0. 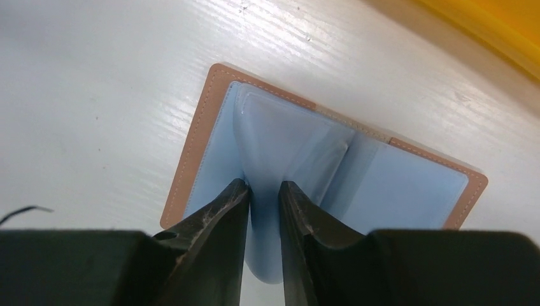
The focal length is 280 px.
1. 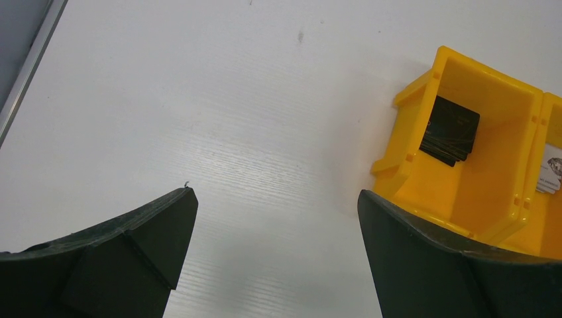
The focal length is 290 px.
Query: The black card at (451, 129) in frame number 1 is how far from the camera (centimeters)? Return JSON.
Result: {"value_cm": 33.7}
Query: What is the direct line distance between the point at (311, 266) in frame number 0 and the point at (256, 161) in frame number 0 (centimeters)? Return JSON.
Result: {"value_cm": 8.9}
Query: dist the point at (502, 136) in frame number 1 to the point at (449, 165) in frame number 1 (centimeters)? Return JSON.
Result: {"value_cm": 6.2}
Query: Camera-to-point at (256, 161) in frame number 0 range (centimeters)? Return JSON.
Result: {"value_cm": 14.5}
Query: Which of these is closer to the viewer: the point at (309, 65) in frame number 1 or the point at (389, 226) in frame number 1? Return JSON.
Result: {"value": "point at (389, 226) in frame number 1"}
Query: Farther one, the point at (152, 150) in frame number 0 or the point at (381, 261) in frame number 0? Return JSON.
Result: {"value": "point at (152, 150) in frame number 0"}
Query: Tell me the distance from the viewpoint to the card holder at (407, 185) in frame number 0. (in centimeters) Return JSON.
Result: {"value_cm": 15.4}
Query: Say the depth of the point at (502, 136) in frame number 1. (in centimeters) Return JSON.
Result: {"value_cm": 30.4}
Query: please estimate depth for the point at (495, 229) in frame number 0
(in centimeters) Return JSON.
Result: {"value_cm": 15.8}
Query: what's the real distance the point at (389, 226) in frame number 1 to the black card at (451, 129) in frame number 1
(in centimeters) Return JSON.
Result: {"value_cm": 29.0}
